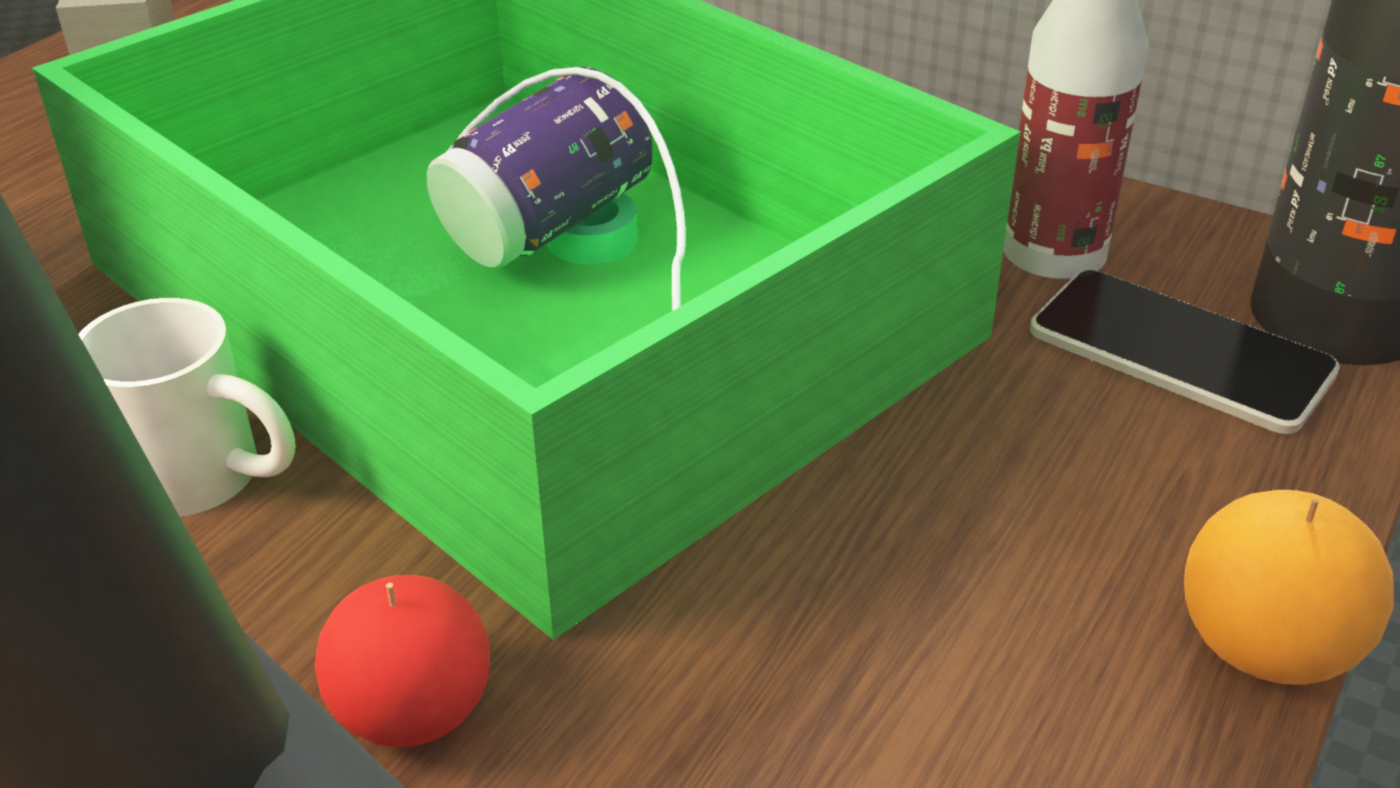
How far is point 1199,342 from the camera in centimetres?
76.1

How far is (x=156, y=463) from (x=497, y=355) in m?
0.18

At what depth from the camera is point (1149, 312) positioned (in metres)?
0.78

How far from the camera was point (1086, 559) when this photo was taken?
2.133ft

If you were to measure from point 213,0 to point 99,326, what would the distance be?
1.765 feet

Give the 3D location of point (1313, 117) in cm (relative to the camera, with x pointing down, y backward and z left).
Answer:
(-13.3, -71.5, -29.5)

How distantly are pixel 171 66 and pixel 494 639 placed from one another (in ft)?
1.29

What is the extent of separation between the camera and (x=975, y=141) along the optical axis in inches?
27.50

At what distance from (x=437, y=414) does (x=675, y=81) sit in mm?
332

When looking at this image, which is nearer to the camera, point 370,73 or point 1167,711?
point 1167,711

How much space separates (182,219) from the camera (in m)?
0.71

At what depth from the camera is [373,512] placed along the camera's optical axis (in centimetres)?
67.6

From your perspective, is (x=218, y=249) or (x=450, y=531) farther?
(x=218, y=249)

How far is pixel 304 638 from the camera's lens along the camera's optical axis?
0.62 metres

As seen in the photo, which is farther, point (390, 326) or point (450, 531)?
point (450, 531)

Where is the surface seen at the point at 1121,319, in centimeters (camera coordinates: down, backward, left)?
(-3.9, -77.7, -22.0)

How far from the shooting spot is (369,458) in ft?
2.20

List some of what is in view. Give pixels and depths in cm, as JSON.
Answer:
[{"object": "phone", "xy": [1187, 350], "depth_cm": 75.6}, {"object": "jar", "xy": [539, 168], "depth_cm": 76.6}]
